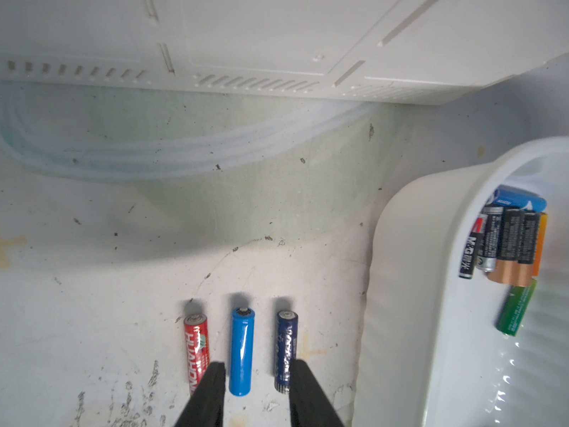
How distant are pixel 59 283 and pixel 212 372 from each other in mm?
105

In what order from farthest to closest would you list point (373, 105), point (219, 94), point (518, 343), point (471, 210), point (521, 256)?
point (518, 343)
point (521, 256)
point (373, 105)
point (219, 94)
point (471, 210)

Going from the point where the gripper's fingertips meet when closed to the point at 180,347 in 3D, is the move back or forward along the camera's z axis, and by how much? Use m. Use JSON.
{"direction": "forward", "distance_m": 0.045}

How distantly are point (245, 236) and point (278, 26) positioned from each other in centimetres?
9.5

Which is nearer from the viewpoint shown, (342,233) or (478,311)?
(342,233)

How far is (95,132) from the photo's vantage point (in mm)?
114

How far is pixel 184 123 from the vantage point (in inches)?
4.93

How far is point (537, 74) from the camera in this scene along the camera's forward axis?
184 millimetres

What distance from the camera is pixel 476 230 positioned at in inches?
6.96

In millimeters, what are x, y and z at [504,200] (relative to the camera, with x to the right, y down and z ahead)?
(143, -8, 176)

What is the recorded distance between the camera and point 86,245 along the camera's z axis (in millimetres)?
117

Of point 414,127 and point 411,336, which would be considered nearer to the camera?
point 411,336

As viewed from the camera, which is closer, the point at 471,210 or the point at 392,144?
the point at 471,210

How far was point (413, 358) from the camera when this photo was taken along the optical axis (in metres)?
0.12

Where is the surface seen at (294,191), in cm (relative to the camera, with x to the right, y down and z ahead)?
(0.5, -1.1, 14.7)

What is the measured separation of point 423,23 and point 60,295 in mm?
195

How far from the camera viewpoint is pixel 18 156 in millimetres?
105

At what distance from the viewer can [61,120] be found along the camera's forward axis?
10.9 centimetres

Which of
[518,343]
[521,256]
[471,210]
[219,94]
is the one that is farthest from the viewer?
[518,343]

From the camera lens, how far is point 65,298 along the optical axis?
0.382ft

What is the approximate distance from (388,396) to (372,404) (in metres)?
0.02

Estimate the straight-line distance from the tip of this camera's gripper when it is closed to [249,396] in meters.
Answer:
0.09

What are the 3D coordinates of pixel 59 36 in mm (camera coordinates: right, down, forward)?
(-75, -55, 74)

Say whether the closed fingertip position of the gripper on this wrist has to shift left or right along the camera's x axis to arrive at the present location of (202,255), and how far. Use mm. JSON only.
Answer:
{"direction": "left", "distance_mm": 38}

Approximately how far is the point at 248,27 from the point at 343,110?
8.5cm

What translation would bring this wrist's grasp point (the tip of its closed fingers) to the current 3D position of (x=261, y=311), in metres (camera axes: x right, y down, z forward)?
(-0.005, 0.003, 0.057)

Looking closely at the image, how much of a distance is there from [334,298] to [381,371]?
0.04 m
